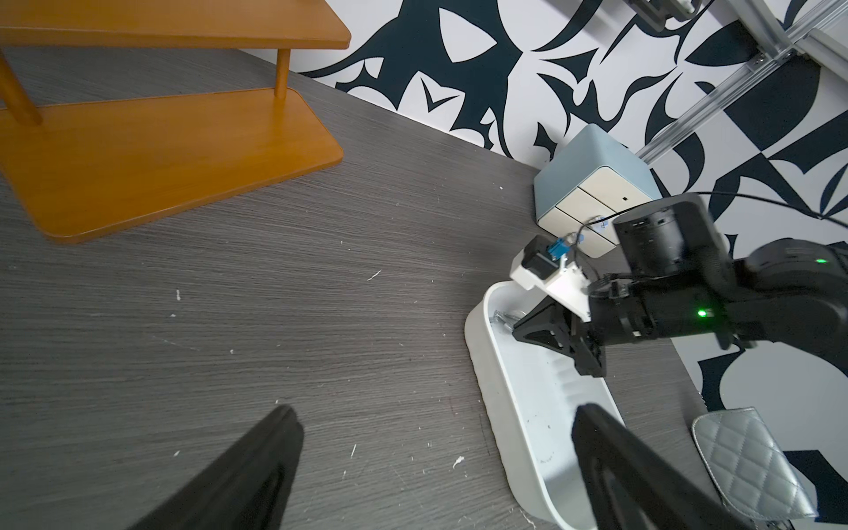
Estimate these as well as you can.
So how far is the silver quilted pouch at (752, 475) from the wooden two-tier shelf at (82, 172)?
92.1 centimetres
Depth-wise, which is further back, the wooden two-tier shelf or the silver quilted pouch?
the silver quilted pouch
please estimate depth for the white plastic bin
39.6 centimetres
